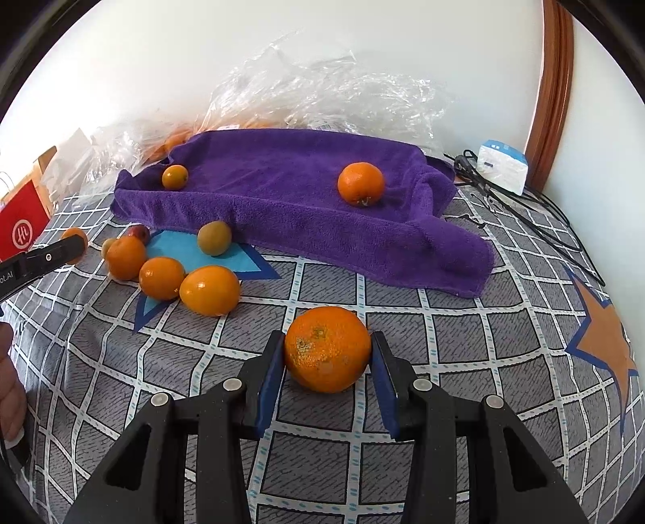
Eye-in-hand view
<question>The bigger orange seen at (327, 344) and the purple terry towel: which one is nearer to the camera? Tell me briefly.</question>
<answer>The bigger orange.</answer>
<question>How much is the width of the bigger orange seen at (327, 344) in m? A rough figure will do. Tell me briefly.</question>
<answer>About 0.04 meters across.</answer>
